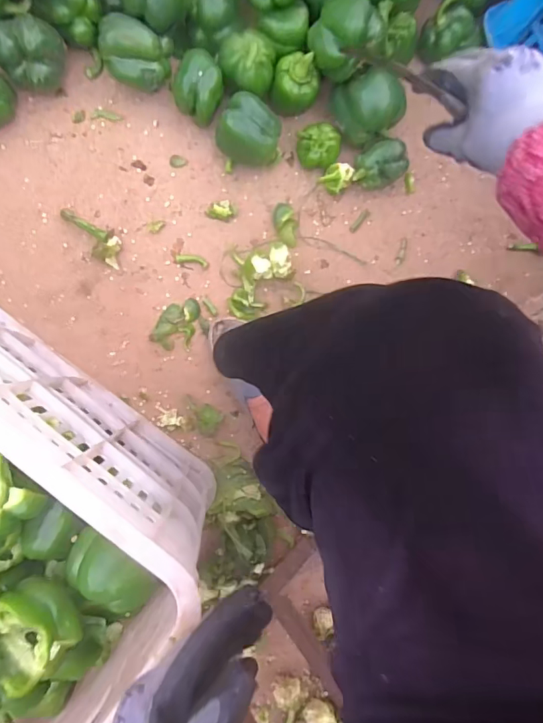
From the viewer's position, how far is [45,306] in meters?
0.590

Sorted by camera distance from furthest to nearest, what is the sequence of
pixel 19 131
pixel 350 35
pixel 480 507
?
pixel 19 131 → pixel 350 35 → pixel 480 507

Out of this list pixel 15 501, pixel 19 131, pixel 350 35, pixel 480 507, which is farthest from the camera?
pixel 19 131

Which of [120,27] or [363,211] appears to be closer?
[120,27]

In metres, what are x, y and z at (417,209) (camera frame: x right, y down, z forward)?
(0.213, -0.222, 0.671)

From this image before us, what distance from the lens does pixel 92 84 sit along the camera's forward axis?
59.5 cm

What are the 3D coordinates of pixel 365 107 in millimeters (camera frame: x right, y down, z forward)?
(120, -327, 589)

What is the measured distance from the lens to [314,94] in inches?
22.93

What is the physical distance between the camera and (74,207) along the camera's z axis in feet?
1.934

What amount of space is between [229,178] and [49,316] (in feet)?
0.986

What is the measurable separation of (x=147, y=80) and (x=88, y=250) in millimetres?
222

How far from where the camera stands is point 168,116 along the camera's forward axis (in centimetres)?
61.2

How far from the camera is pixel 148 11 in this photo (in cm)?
52.5

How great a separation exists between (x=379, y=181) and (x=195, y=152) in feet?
0.828

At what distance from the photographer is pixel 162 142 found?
61.1 cm

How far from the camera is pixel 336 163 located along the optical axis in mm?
629

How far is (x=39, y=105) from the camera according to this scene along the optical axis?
58.3cm

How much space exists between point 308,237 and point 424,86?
293 millimetres

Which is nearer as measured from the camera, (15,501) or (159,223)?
(15,501)

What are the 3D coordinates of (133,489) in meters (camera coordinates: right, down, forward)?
(-0.117, 0.109, 0.388)

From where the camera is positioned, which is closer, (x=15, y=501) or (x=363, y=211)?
(x=15, y=501)

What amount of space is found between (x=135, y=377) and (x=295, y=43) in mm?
479

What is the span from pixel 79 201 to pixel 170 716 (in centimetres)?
56.2
